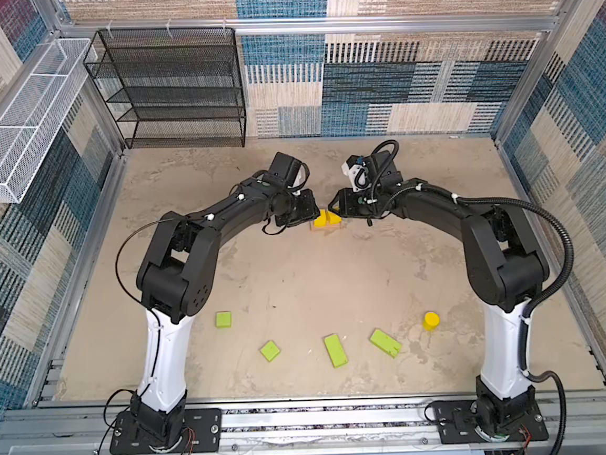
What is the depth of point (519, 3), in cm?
94.4
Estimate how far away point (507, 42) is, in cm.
102.6
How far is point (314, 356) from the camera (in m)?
0.833
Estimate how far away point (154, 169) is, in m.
1.162
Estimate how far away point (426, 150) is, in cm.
120.1
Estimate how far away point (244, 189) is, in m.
0.723
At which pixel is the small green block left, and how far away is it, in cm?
(223, 319), 87.3 cm
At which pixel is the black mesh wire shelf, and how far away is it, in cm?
(162, 87), 112.2 cm
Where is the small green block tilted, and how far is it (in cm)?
(269, 350), 83.4 cm
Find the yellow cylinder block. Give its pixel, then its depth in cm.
(432, 319), 85.7 cm
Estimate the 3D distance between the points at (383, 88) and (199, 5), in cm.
54.0
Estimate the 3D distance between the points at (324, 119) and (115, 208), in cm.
65.2
